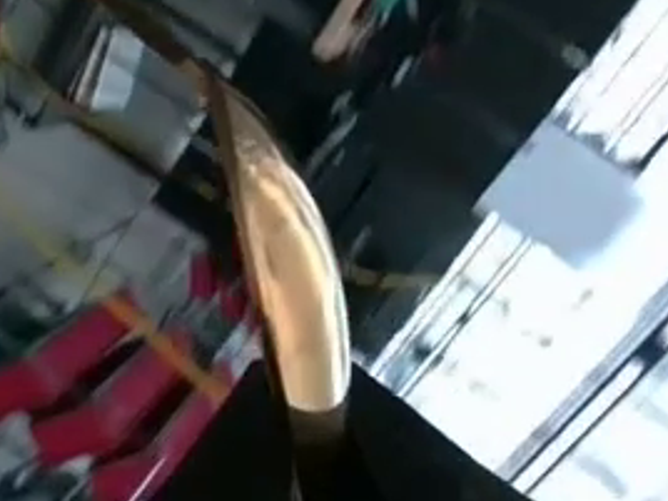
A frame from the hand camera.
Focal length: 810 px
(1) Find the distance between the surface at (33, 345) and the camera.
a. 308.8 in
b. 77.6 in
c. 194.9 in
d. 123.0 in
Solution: d
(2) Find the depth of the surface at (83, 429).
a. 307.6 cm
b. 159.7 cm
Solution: a
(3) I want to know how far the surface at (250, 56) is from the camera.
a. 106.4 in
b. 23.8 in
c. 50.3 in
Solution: a
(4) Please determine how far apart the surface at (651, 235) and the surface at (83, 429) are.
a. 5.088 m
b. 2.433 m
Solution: b
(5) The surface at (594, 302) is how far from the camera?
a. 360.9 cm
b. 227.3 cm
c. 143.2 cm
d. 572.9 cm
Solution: a
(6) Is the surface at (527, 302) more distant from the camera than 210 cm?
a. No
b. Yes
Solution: b
